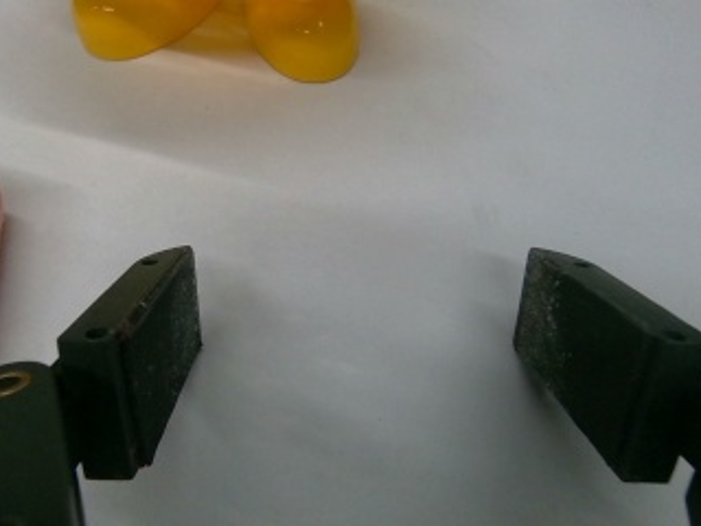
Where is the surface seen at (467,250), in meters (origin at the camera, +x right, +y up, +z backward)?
(0.028, 0.003, -0.118)

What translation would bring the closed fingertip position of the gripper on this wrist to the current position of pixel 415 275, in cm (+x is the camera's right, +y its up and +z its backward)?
(1.4, 0.6, -0.1)

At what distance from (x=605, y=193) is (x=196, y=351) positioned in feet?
0.364

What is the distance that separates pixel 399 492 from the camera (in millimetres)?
92

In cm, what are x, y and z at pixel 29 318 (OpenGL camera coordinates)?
(-7.3, -1.3, -10.2)

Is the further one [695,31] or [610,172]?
[695,31]

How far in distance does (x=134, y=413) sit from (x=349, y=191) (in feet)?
0.257

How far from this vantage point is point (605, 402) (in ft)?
0.236

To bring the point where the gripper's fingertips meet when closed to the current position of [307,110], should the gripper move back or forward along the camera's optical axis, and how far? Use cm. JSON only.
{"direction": "forward", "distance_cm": 2.4}

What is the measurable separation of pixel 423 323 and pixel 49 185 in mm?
102

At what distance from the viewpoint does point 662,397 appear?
0.216ft

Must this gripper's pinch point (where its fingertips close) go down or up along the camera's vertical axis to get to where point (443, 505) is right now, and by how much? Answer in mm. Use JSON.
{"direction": "down", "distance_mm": 38}

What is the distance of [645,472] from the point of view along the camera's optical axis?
2.73 inches

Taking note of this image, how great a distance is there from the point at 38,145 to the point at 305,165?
0.244 feet

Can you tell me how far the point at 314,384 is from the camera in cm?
10.0

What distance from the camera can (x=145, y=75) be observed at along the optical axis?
140 millimetres

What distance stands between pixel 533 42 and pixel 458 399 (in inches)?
4.72

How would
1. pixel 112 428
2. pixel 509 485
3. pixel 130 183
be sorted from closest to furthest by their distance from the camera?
1. pixel 112 428
2. pixel 509 485
3. pixel 130 183

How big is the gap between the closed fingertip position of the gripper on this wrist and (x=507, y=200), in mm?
48

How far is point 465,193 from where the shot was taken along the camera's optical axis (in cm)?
12.6

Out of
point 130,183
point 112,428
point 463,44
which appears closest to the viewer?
point 112,428

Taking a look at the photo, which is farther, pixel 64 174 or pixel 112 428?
pixel 64 174

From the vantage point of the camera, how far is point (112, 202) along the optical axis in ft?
0.386

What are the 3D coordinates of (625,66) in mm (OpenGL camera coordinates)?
(86, 61, -154)

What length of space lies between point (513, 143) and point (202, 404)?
0.348ft

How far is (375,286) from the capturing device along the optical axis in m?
0.112

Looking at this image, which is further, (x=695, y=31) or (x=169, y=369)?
(x=695, y=31)
